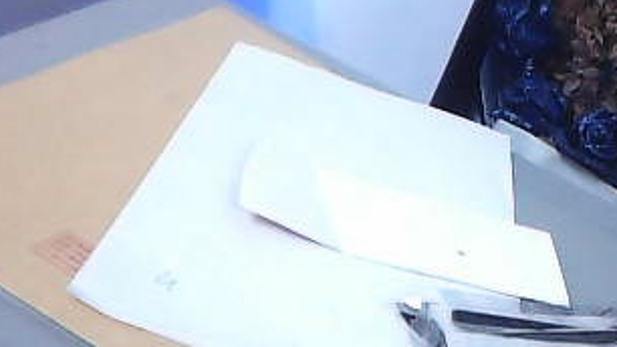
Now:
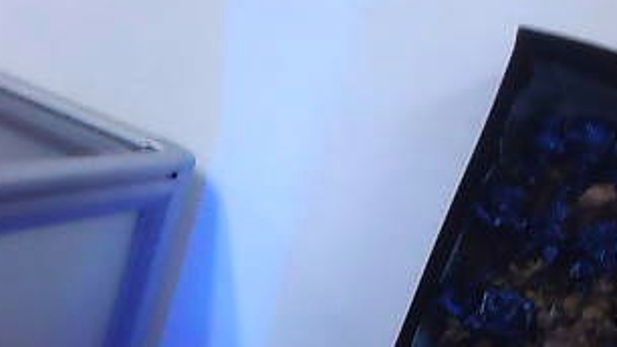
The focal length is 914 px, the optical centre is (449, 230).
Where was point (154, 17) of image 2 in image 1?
out of view
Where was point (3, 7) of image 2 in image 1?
out of view
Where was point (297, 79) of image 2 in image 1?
out of view
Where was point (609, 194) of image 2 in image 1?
out of view
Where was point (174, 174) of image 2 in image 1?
out of view
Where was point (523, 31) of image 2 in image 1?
out of view
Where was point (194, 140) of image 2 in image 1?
out of view
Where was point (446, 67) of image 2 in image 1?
out of view
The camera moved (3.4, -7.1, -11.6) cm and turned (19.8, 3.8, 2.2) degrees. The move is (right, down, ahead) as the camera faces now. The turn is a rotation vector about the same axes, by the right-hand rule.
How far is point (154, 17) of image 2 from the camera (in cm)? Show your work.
Match in image 1: out of view, so can't triangulate
Depth ≈ 93.1 cm
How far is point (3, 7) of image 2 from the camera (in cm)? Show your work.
Match in image 1: out of view, so can't triangulate
Depth ≈ 98.3 cm
